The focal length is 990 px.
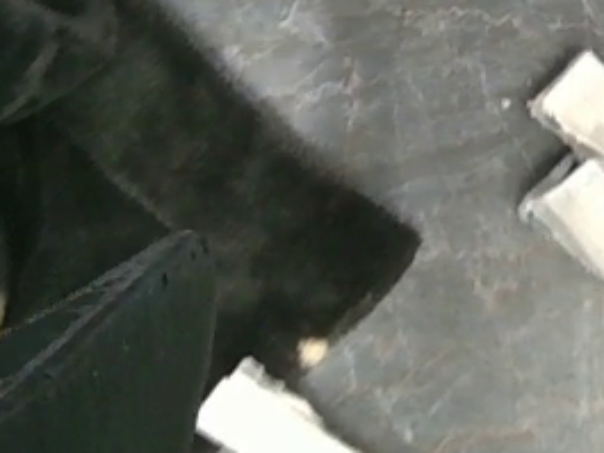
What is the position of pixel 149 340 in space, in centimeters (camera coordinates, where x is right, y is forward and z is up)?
(-1.7, 12.3, -1.3)

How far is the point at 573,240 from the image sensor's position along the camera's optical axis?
27.4cm

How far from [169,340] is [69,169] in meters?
0.160

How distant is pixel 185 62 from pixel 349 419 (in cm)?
11.4

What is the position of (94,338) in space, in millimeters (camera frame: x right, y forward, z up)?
(-21, 107, -11)

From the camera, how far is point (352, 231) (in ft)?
0.908

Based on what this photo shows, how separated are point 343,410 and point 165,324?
0.176 meters

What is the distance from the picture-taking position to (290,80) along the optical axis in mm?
281

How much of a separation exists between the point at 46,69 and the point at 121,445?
0.470 feet

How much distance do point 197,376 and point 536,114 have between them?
160mm

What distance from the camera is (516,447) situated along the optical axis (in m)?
0.296

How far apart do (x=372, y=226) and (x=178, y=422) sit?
147mm

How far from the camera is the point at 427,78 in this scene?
27.8cm

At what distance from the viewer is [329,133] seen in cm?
28.2

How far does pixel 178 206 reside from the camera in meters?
0.280

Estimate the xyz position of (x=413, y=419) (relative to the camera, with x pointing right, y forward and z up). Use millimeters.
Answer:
(34, 297, -57)

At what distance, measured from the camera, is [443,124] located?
28.0 cm

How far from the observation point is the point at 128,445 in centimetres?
11.6
